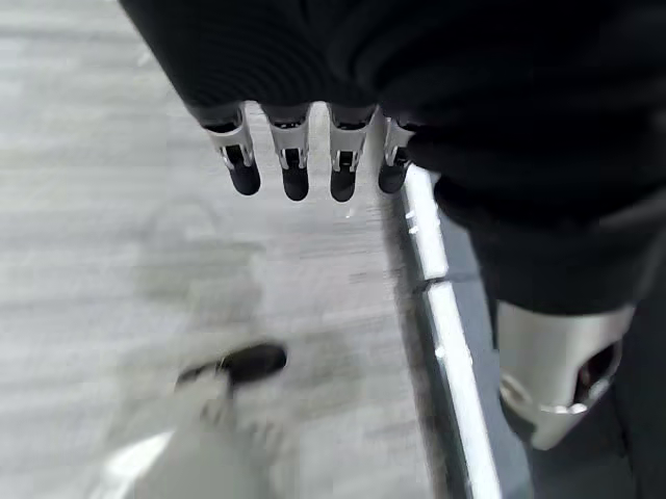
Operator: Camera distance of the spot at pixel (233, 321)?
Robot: approx. 58.8 cm
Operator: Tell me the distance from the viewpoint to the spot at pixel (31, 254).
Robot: approx. 53.6 cm
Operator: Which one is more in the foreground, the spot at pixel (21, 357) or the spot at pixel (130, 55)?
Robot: the spot at pixel (21, 357)
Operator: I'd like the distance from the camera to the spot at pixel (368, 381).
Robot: approx. 62.6 cm
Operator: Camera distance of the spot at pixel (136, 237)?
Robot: approx. 58.2 cm
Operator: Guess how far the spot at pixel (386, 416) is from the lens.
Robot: approx. 62.0 cm
